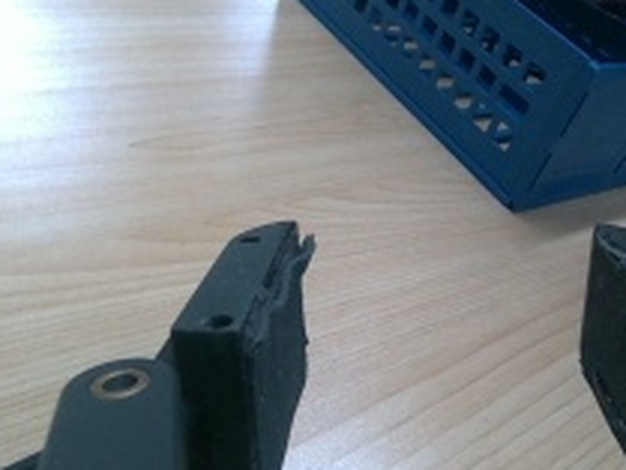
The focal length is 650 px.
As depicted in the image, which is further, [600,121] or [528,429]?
[600,121]

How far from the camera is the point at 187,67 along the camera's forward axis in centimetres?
36.4

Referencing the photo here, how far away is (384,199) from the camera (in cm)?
32.1

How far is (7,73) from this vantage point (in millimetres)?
319

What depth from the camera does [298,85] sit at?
0.38 m

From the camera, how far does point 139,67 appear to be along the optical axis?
35.2cm

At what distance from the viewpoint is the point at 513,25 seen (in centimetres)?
32.1

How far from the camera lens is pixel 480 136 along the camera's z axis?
1.152 ft

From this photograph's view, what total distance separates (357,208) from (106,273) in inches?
4.67

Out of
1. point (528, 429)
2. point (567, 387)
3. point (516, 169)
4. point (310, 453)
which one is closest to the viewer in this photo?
point (310, 453)

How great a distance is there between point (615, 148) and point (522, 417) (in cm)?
18.8

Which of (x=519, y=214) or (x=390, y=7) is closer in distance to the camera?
(x=519, y=214)

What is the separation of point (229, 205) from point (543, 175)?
0.16m

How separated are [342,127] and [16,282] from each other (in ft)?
0.62

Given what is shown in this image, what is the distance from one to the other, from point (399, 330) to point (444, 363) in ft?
0.07

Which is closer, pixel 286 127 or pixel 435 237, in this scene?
pixel 435 237

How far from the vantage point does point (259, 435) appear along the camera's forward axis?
82 millimetres

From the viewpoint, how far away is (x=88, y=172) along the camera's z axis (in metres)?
0.28

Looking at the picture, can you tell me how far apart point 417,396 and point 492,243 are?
0.364 ft

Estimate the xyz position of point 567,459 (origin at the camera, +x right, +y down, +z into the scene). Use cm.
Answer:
(9.5, 8.4, 22.7)

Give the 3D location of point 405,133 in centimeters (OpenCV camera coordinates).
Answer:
(5.4, -5.8, 37.4)

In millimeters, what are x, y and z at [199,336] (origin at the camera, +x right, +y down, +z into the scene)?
(-13, 12, 78)

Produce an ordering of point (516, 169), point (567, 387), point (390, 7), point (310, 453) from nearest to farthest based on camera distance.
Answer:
1. point (310, 453)
2. point (567, 387)
3. point (516, 169)
4. point (390, 7)
